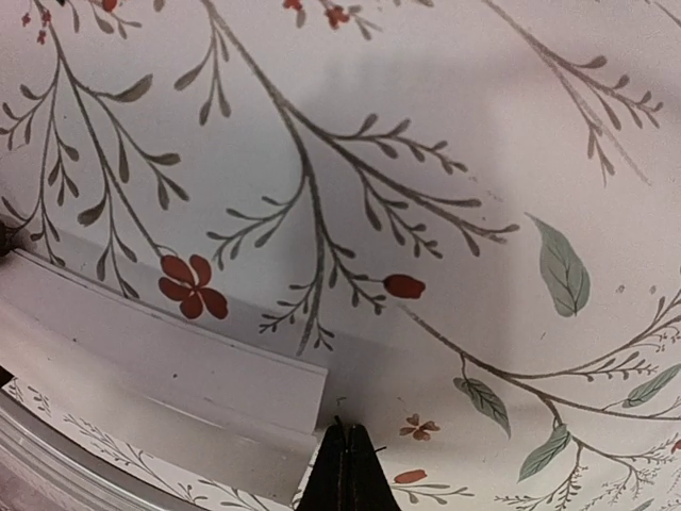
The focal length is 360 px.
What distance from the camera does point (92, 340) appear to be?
6.5 centimetres

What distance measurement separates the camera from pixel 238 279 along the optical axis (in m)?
0.077

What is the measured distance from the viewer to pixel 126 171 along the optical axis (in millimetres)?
70

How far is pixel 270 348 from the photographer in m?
0.083

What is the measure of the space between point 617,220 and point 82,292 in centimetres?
12.6

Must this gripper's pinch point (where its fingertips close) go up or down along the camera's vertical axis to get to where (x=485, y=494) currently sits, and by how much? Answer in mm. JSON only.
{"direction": "down", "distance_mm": 33}

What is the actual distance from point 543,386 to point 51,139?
14.1cm

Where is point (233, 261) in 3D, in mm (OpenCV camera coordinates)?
(-23, 2, 75)

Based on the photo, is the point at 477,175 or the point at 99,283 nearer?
the point at 477,175

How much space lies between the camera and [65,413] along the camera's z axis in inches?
4.59

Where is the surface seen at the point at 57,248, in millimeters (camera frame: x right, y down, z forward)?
(-80, -1, 81)

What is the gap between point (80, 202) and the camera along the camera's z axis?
0.074 metres

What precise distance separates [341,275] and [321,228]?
0.011 m

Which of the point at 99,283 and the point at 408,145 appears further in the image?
the point at 99,283

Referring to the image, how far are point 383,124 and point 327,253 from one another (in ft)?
0.090

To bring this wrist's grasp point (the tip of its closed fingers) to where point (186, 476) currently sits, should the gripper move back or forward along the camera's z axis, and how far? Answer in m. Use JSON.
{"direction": "forward", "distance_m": 0.024}

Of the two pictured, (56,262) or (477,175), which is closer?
(477,175)

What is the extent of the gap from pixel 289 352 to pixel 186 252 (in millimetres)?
33

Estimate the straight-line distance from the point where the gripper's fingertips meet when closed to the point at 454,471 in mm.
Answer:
38

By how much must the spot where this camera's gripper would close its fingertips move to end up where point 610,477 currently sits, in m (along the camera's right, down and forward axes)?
(0.104, 0.036, 0.003)

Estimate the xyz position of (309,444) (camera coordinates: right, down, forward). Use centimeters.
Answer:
(-0.6, 3.7, 6.3)

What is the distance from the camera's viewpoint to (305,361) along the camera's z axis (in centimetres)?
8.4

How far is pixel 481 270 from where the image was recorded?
7.0 centimetres

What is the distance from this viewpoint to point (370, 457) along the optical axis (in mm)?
74
